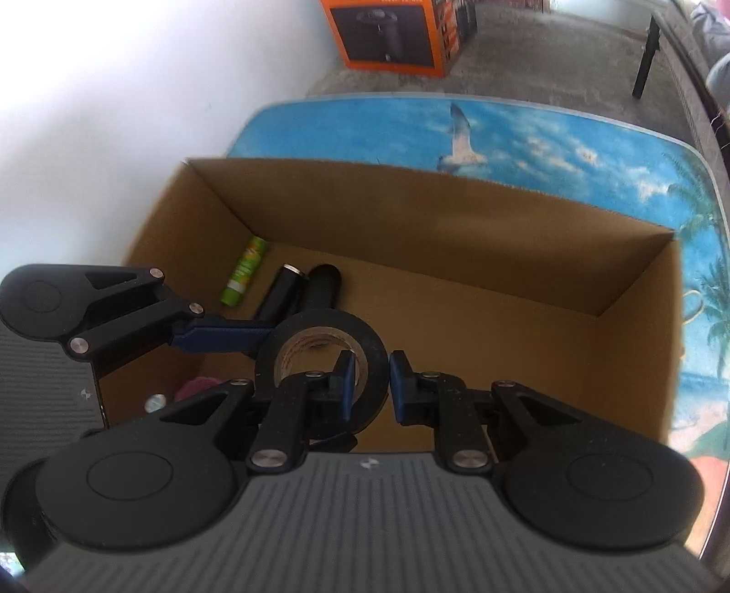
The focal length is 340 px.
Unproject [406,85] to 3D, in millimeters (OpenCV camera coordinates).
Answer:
(127, -703, 1084)

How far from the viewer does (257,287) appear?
0.295 m

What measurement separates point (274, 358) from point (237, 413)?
7.5 cm

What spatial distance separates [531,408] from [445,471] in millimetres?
39

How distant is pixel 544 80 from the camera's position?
96.3 centimetres

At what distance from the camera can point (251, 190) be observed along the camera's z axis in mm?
240

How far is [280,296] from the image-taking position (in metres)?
0.268

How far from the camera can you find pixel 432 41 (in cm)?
90.9

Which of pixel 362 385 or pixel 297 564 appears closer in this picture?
pixel 297 564

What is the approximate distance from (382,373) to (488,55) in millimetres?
1386

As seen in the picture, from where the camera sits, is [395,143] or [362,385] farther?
[395,143]

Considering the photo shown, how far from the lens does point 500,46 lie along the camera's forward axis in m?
1.082

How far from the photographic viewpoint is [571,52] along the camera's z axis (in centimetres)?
99.4

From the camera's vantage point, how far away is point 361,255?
27.5 centimetres

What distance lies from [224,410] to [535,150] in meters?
0.334

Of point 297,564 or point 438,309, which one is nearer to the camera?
point 297,564

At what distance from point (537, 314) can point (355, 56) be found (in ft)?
4.131

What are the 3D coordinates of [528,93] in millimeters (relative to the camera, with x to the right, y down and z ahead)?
(540, -637, 951)

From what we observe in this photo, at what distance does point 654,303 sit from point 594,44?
160.7 centimetres

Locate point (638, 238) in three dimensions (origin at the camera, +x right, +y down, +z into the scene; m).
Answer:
(0.142, -0.022, 0.139)

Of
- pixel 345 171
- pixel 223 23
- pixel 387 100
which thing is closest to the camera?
pixel 345 171

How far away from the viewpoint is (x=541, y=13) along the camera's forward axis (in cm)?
112.9

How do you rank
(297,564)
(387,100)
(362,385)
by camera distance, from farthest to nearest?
(387,100) > (362,385) > (297,564)
